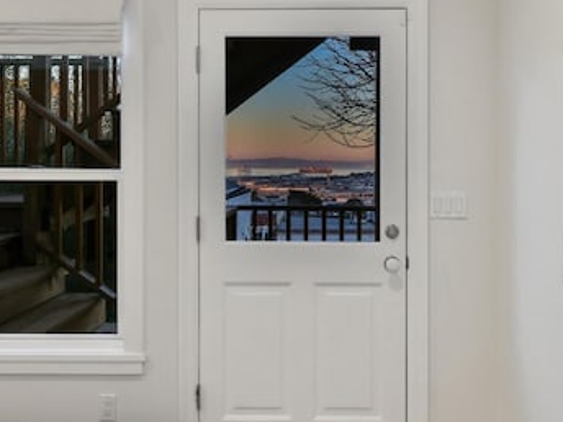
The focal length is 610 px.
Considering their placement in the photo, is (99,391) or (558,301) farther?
(99,391)

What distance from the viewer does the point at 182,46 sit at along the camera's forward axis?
104 inches

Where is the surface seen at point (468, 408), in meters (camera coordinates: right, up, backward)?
(0.82, -0.87, -2.76)

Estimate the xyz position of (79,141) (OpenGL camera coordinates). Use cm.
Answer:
(-93, 32, -276)

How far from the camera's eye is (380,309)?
273cm

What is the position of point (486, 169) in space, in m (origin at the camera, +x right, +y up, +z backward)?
(0.90, 0.18, -2.71)

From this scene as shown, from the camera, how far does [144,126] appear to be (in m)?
2.66

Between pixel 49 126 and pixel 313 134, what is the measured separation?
122 centimetres

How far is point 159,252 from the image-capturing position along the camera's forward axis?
2694 mm

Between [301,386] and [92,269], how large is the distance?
111 cm

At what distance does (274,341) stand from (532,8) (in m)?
1.70

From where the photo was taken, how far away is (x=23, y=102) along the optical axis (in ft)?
9.07

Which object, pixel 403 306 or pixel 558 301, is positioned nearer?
pixel 558 301

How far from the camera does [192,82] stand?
2.65m

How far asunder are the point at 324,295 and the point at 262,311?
0.29 meters

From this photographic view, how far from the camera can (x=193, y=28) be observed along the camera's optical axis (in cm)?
264

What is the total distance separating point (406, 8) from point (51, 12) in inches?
60.4

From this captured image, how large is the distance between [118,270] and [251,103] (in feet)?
3.12

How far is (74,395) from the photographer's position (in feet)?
8.88

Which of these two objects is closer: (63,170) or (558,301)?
(558,301)

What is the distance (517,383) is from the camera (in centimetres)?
251
